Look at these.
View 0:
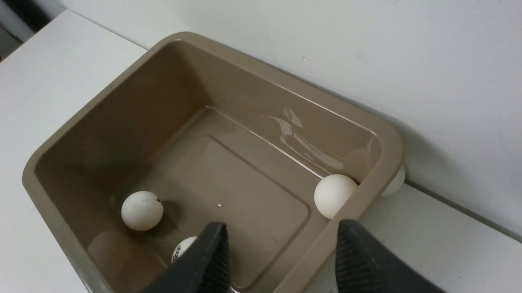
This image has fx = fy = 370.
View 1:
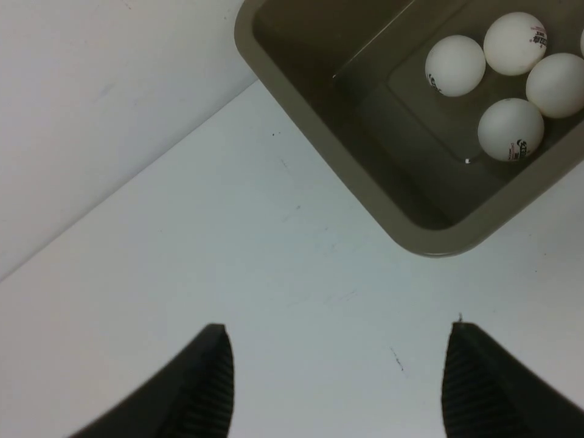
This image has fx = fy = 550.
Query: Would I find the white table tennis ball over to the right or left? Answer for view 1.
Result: right
